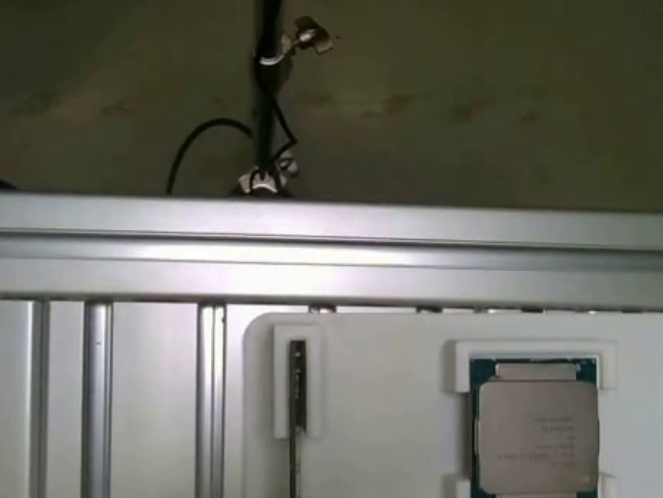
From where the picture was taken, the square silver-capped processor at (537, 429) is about 19.1 centimetres away.
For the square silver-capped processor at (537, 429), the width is 4.2 centimetres.
